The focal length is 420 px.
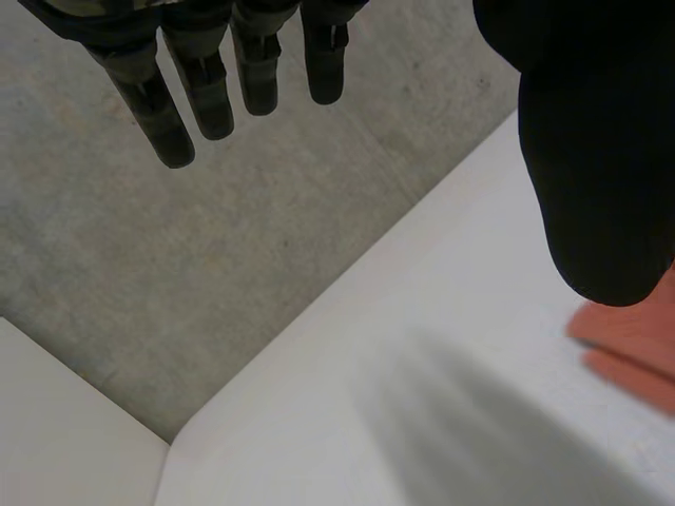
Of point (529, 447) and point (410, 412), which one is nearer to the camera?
point (529, 447)

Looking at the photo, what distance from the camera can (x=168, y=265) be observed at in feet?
2.051

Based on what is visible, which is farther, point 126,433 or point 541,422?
point 126,433

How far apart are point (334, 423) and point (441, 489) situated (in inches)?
5.89

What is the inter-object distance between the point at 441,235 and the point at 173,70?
43.5cm

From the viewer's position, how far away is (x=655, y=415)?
0.656ft

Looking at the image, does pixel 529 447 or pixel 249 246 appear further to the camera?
pixel 249 246

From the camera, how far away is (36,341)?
601 millimetres

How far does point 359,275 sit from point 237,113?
0.301 meters

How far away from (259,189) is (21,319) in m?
0.392

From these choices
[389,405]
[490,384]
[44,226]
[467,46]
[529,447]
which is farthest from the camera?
[467,46]

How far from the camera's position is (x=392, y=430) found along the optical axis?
319mm

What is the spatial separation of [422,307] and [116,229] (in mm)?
455

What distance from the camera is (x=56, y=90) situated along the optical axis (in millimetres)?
554

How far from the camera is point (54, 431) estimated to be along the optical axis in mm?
493

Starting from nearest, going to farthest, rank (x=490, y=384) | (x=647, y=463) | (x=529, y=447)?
(x=647, y=463) < (x=529, y=447) < (x=490, y=384)

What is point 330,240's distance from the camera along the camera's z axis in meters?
0.675

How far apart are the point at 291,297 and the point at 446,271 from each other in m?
0.308

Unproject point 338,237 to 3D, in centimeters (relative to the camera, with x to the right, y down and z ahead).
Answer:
(-0.1, -3.1, 67.7)

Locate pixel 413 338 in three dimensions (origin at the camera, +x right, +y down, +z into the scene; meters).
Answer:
(0.071, 0.078, 0.391)

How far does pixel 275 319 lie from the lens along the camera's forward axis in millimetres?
677

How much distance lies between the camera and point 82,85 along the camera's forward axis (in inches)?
22.06

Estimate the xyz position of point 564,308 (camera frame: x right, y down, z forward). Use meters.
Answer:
(0.158, 0.036, 0.288)
